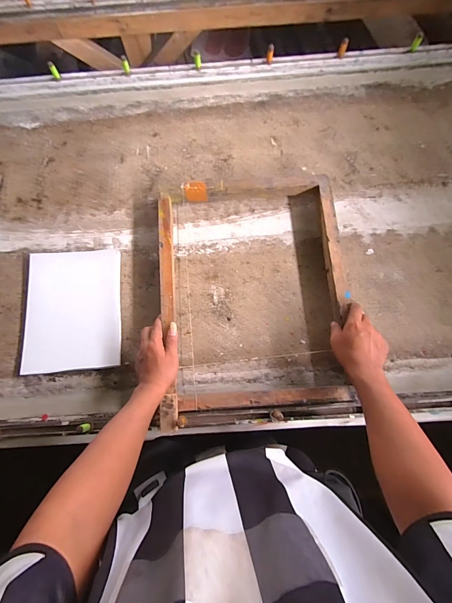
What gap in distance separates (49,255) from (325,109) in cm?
78.2

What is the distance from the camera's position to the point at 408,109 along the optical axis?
80.9 cm

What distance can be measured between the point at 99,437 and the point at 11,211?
2.003ft

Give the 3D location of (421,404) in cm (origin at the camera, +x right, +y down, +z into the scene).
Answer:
(37.8, 19.9, 62.8)

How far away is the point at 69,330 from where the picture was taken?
0.67m

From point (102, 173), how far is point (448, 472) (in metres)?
0.89

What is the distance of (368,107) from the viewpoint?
2.653 feet

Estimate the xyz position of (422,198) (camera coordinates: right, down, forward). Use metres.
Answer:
(0.461, -0.245, 0.750)

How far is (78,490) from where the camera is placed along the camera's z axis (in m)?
0.39

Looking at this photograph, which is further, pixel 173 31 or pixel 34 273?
pixel 173 31

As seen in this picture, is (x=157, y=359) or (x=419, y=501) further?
(x=157, y=359)

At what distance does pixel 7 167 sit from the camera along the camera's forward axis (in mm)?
762

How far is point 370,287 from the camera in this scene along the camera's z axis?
2.343 ft

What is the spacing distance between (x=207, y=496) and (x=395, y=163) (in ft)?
2.70

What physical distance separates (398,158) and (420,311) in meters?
0.38

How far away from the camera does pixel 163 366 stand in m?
0.59

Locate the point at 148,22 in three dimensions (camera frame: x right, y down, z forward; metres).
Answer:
(-0.255, -0.910, 0.979)

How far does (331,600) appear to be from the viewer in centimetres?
25.6

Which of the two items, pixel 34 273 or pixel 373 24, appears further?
pixel 373 24

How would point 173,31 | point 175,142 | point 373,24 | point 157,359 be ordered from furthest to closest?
point 373,24 → point 173,31 → point 175,142 → point 157,359

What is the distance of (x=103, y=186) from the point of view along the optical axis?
2.510 ft

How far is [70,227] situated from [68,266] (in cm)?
10.3

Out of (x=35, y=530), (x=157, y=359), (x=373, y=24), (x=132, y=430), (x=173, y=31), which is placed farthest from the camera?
(x=373, y=24)
